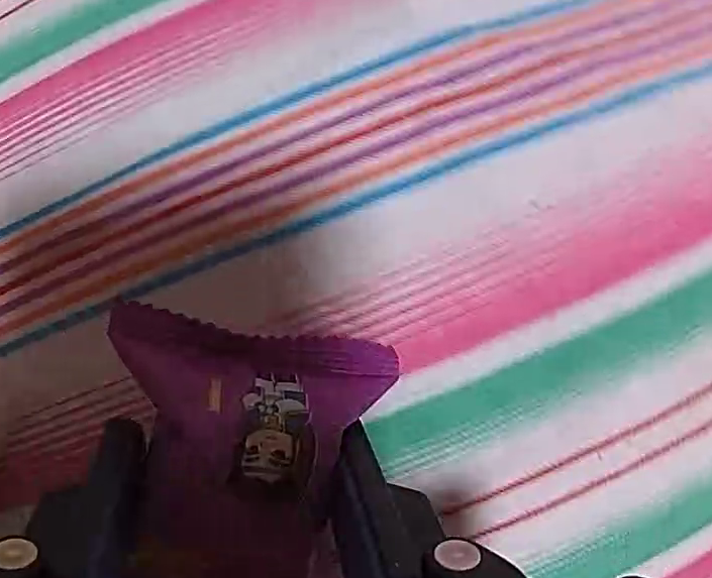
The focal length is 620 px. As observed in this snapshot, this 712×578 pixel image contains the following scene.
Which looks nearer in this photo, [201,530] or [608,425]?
[201,530]

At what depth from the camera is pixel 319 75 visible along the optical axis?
0.531ft

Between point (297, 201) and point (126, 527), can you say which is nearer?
point (126, 527)

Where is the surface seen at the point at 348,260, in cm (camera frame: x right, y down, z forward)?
(-0.2, -0.7, 15.5)

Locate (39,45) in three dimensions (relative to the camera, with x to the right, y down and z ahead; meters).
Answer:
(-0.097, -0.078, 0.167)

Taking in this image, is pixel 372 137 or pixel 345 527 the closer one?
pixel 345 527

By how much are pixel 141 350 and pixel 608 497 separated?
0.118m

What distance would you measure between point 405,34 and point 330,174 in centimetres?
4.6

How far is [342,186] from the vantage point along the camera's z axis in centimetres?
15.7

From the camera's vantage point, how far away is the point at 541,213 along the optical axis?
15.5 cm

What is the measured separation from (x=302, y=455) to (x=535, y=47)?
0.126 metres

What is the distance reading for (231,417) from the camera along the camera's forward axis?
4.28 inches

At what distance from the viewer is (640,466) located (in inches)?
5.69

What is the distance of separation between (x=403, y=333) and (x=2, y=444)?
0.112 meters

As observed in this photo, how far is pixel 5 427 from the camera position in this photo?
0.476 ft

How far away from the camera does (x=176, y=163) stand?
160 millimetres

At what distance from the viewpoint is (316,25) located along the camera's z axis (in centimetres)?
16.4
